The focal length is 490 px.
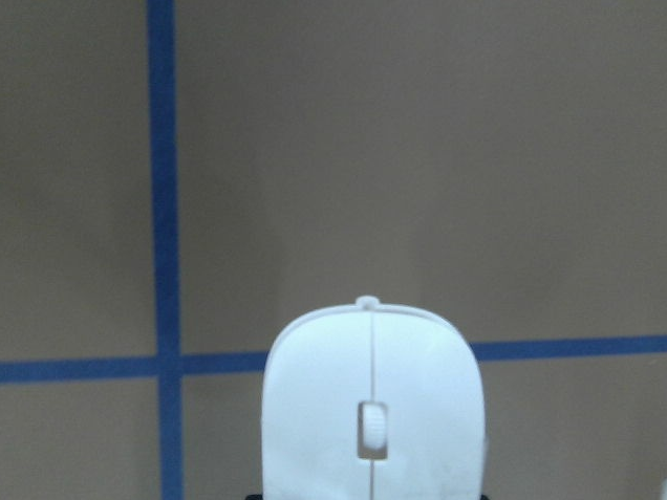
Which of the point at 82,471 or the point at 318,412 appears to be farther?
the point at 82,471

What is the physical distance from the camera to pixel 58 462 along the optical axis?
21.0 centimetres

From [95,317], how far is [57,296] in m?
0.017

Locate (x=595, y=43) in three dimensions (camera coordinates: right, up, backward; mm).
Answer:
(112, 88, -208)

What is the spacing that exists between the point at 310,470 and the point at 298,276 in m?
0.091

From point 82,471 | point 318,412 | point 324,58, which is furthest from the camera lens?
point 82,471

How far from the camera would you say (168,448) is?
8.57 inches

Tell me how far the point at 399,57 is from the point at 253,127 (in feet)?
0.213

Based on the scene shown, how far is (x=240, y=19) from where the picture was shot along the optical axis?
0.184 metres

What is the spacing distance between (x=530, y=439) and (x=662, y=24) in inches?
7.99

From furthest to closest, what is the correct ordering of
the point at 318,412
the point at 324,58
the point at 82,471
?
the point at 82,471 → the point at 324,58 → the point at 318,412

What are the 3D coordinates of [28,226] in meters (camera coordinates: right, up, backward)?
(-0.118, 0.009, -0.187)

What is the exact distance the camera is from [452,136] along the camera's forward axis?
207mm

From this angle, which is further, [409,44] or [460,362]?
[409,44]

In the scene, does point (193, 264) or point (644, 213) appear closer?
point (193, 264)

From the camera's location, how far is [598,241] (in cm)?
23.0

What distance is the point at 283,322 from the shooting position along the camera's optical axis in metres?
0.214

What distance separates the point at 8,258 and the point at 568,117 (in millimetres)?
239

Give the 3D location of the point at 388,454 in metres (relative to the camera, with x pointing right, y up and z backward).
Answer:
(0.015, -0.057, -0.135)

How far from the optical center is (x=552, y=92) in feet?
0.689

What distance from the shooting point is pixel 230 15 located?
0.599 ft

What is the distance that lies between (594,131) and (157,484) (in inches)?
9.96

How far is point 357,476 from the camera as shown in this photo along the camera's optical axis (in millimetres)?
136
